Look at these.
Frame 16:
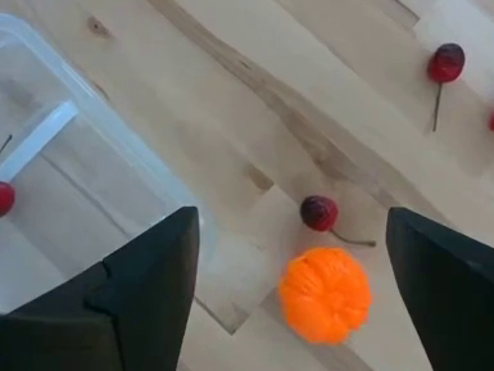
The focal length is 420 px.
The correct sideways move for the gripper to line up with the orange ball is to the right.
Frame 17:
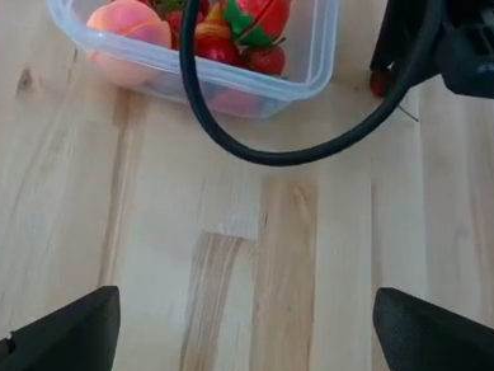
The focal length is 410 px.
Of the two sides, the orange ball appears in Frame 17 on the left.
